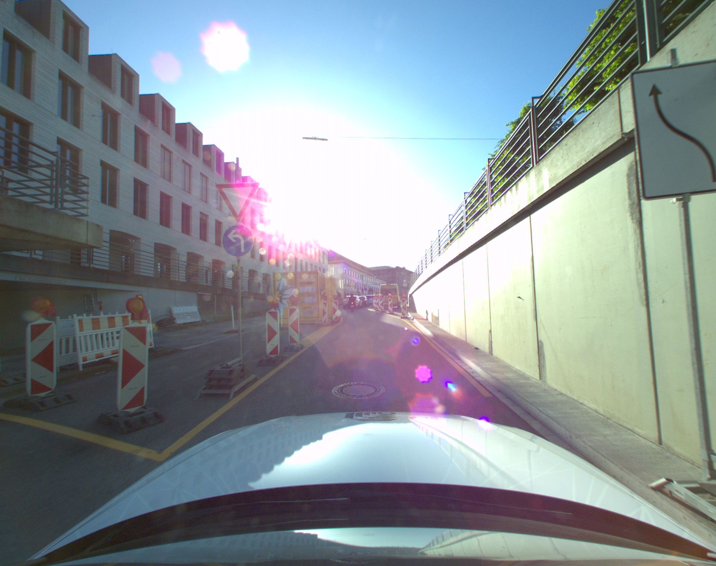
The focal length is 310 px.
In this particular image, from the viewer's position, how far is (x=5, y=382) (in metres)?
5.27

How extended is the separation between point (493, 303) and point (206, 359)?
22.5ft

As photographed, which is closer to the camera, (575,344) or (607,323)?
(607,323)

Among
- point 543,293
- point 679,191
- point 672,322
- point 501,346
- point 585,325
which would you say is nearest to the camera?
point 679,191

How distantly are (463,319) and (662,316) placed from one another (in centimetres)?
641

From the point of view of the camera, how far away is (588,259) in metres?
3.58

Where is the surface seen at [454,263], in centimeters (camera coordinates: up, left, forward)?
(60, -308, 990)

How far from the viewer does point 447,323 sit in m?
10.9

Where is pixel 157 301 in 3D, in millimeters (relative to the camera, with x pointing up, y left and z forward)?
(-960, 10081, 15920)

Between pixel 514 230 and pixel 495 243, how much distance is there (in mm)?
871

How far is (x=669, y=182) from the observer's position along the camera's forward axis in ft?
7.07

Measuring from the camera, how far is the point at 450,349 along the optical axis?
318 inches

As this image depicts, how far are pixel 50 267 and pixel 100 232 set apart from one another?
625 cm

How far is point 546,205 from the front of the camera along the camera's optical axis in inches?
175

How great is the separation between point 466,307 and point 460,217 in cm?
269

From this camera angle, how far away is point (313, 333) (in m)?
12.6

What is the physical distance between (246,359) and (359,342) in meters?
3.52

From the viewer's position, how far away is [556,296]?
422cm

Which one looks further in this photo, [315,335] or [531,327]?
[315,335]

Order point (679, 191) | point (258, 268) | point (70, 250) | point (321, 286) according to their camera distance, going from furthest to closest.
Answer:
point (258, 268)
point (321, 286)
point (70, 250)
point (679, 191)

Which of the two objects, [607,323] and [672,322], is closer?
[672,322]

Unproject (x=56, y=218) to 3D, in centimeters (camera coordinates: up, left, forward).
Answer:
(118, 562, 599)

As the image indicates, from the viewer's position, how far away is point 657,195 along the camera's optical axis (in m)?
2.14
